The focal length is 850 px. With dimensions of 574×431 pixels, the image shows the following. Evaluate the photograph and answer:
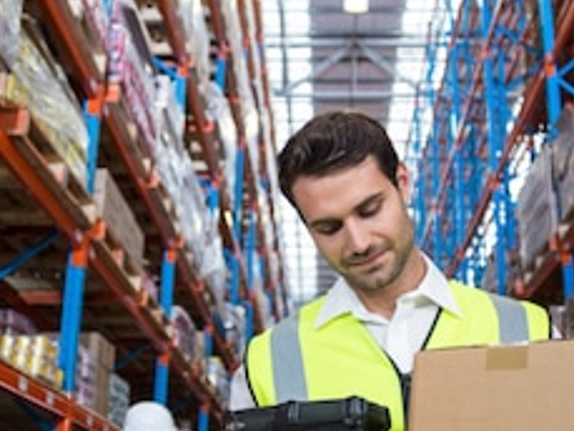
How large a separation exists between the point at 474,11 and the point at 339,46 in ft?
16.4

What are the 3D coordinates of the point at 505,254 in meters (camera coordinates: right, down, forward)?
(2.88, 0.52, 11.25)

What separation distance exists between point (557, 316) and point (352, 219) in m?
7.56

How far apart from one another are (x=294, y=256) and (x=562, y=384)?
29.3 meters

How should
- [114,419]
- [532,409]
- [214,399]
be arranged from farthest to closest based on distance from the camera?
[214,399]
[114,419]
[532,409]

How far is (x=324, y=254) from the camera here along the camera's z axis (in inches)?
72.9

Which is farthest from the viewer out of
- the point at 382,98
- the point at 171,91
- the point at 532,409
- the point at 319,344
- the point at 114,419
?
the point at 382,98

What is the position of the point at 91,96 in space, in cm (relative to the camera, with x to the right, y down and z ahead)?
(-127, -77, 550)

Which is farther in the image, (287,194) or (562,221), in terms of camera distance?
(562,221)

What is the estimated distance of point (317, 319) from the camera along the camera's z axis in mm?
1769

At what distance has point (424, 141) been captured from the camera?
22784 millimetres

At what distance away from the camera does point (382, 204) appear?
5.79 feet

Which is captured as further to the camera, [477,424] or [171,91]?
[171,91]

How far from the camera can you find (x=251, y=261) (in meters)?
16.1

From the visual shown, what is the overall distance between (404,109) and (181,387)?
13.4 m

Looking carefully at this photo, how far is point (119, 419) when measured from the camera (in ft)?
21.5

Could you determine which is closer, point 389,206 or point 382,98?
point 389,206

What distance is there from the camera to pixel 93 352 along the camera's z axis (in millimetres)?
5789

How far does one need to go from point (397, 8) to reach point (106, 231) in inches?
586

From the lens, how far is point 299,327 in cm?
180

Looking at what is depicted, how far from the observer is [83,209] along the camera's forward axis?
5065mm

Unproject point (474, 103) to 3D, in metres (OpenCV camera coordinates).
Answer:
(3.12, -1.84, 14.24)

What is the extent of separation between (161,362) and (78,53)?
11.8ft
